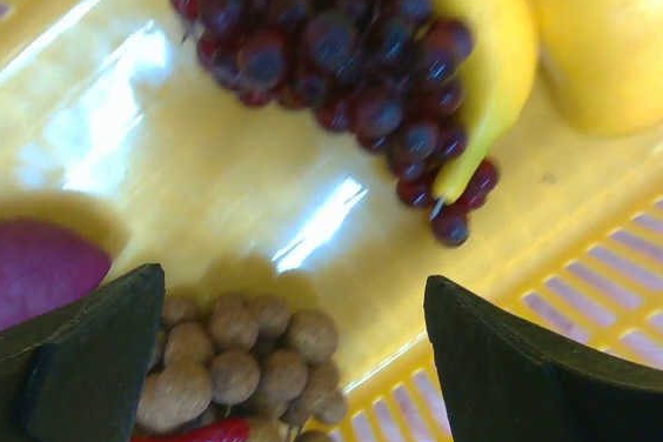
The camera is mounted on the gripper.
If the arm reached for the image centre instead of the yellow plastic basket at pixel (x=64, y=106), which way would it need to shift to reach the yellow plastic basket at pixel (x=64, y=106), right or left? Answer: left
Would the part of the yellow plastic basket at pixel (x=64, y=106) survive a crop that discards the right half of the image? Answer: yes
